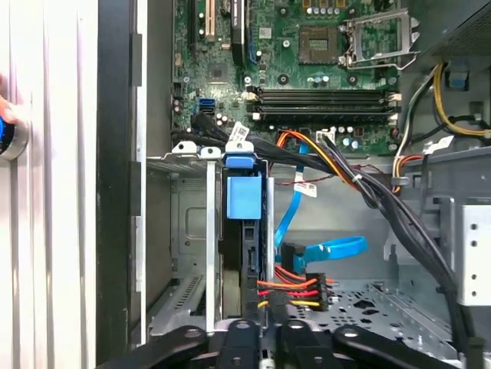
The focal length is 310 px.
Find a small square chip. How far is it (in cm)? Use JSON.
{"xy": [317, 48], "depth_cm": 32.8}
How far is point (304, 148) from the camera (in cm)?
29.0
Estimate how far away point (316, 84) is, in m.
0.328
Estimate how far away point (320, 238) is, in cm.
34.5
